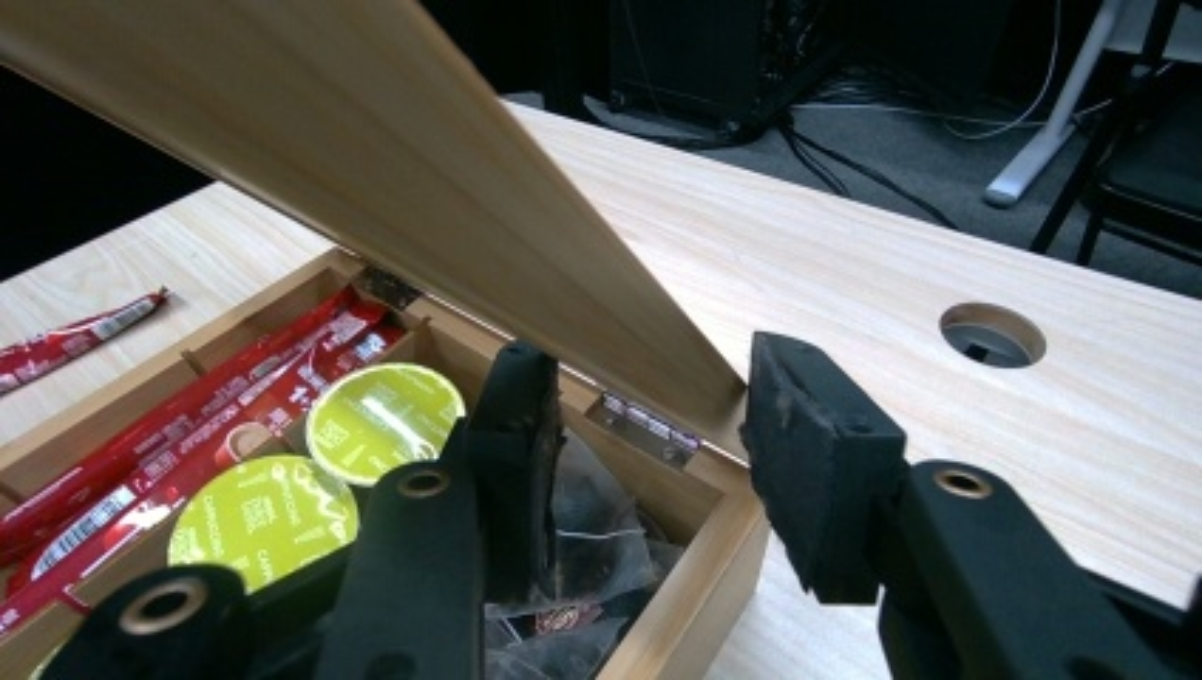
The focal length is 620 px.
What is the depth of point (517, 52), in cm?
168.1
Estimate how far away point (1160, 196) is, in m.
0.780
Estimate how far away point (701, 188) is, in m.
0.449
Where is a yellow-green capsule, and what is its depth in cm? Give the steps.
Pixel: (384, 415)
Edge pixels: (309, 453), (454, 387)
Span in the image = √((454 - 309)² + (453 - 387)²) = 159 px
Real span ≈ 5.2 cm
Distance from the camera = focal length · real span / span in the image = 620 · 5.2 / 159 = 20.3 cm
